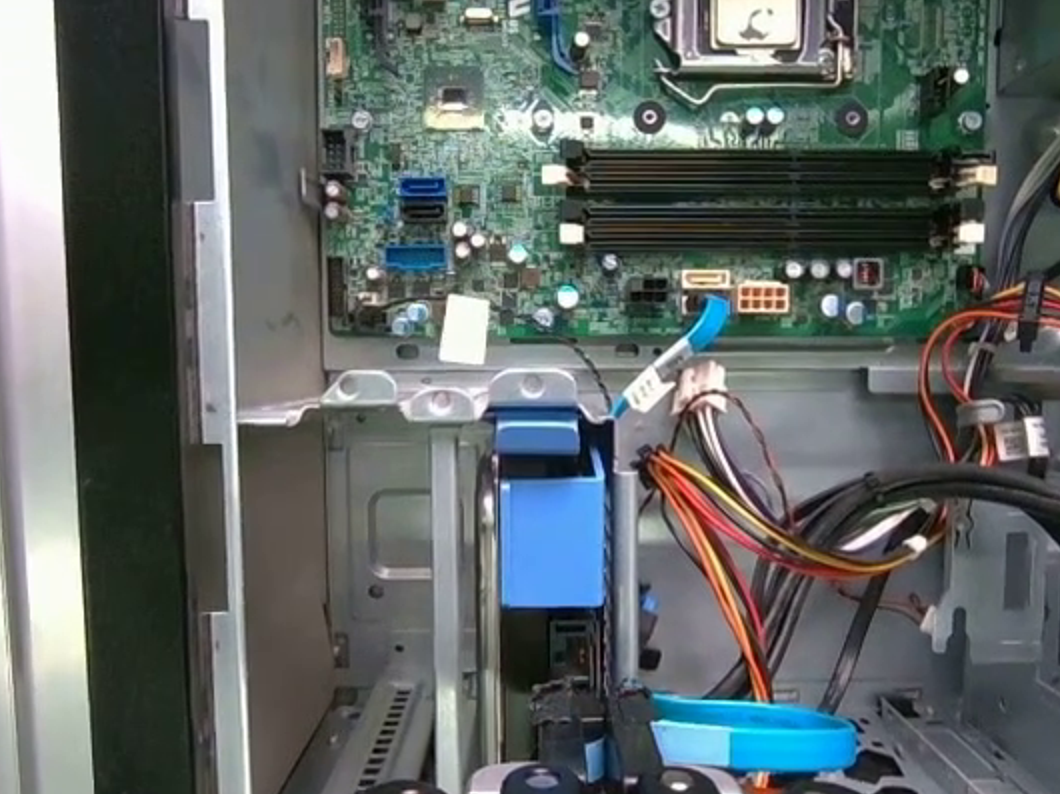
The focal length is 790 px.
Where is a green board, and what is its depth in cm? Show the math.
Location: (603, 109)
Opposite edges: (351, 136), (981, 136)
Apparent size = 981 - 351 = 630 px
Physical size ≈ 23.8 cm
Distance = focal length * physical size / apparent size = 790 * 23.8 / 630 = 29.8 cm
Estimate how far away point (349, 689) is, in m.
0.322
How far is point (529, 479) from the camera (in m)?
0.163
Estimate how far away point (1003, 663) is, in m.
0.293
